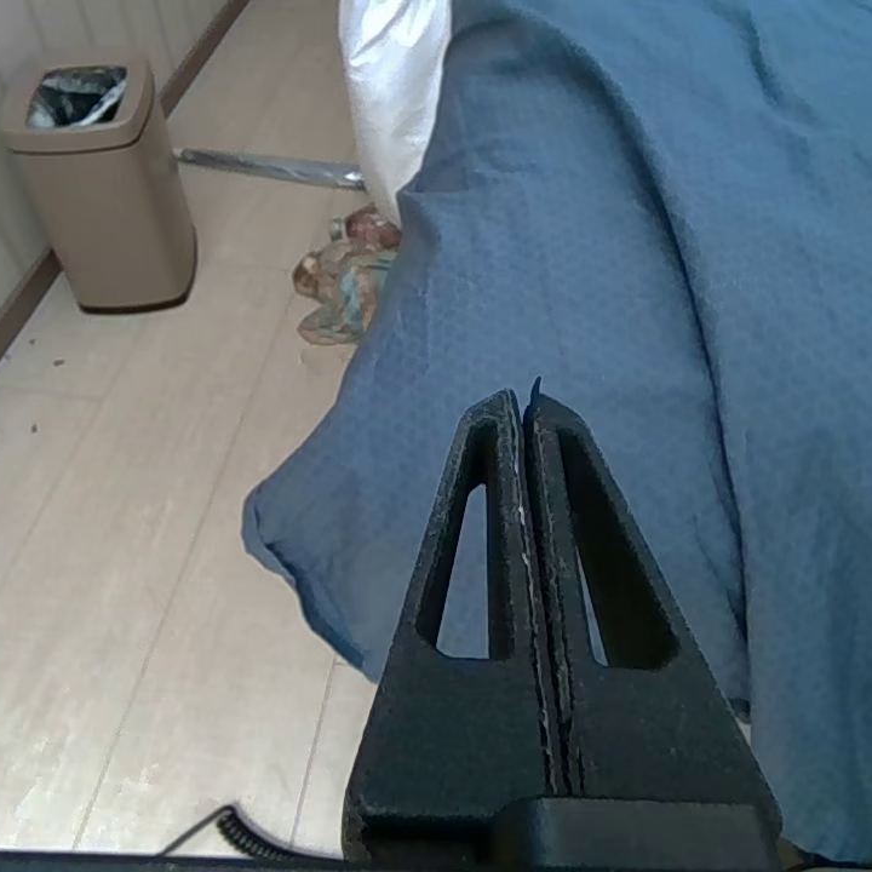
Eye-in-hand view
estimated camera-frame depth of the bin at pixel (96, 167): 1.039 meters
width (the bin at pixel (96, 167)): 0.199 meters
